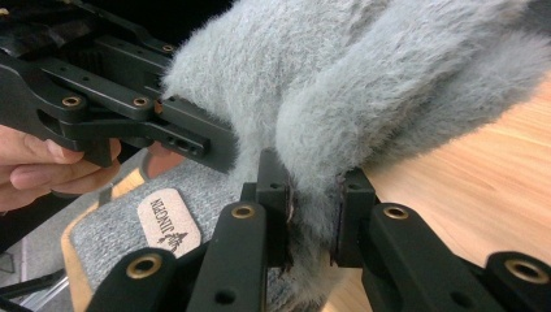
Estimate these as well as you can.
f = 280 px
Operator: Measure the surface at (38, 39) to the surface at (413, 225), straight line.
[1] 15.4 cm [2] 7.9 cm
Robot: [1] 15.4 cm
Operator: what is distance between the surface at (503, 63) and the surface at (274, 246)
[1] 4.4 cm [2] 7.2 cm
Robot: [2] 7.2 cm
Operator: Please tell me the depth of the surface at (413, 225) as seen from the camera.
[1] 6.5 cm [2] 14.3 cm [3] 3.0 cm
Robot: [1] 6.5 cm
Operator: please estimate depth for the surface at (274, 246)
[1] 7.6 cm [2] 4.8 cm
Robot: [1] 7.6 cm
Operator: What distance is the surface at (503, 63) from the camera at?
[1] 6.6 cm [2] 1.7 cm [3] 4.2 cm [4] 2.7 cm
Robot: [1] 6.6 cm
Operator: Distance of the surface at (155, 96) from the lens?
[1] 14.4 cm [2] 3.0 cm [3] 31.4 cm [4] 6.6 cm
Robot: [1] 14.4 cm
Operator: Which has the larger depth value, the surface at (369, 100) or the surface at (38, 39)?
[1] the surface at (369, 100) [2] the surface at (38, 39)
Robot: [2] the surface at (38, 39)
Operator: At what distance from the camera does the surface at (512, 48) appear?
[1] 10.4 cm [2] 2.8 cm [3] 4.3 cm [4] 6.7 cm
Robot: [4] 6.7 cm
